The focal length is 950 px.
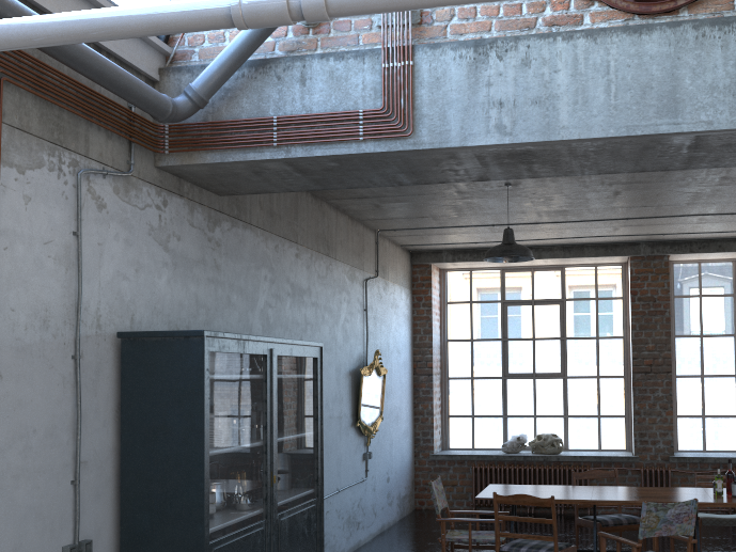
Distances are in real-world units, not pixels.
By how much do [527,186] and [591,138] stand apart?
3.83m

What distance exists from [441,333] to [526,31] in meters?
9.29

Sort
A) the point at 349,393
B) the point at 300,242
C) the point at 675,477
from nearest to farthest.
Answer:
1. the point at 300,242
2. the point at 349,393
3. the point at 675,477

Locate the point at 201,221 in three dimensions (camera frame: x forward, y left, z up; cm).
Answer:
(709, 124, 40)

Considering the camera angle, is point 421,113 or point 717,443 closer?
point 421,113

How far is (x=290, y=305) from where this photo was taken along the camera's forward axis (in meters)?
8.94

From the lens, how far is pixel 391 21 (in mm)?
6053

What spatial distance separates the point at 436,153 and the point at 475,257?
26.8 feet

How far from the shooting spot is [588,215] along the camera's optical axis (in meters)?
11.2

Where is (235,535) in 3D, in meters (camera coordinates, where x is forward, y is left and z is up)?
(6.01, 0.85, -1.66)

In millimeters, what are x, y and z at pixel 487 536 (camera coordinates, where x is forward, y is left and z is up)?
(8991, -1153, -2512)

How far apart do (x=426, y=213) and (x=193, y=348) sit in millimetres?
5796

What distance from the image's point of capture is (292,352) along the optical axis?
7.17 meters

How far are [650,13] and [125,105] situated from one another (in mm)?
3275

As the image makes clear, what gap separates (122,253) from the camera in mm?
5935

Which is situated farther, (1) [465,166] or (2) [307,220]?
(2) [307,220]

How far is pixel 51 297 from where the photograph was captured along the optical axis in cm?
518

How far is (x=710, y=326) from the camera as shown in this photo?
46.0 ft

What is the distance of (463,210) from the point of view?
35.8ft

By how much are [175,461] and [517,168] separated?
298cm

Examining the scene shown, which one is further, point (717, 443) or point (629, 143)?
point (717, 443)

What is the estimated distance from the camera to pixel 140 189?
620cm

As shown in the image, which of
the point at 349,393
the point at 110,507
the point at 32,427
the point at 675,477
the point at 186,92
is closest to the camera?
the point at 32,427
